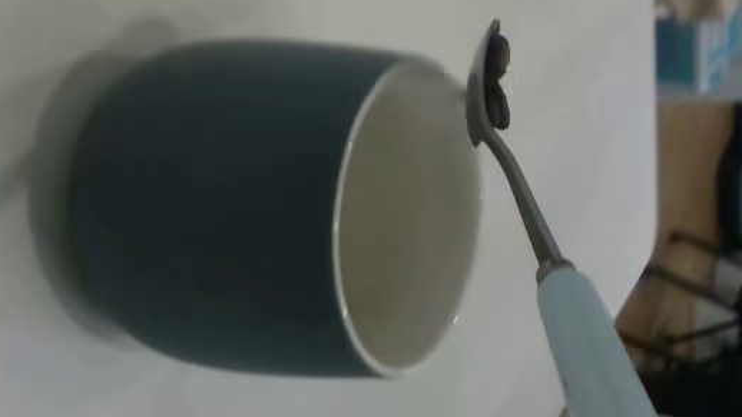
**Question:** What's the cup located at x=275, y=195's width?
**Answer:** 11.6 cm

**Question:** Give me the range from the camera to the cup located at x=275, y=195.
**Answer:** 20.0 cm

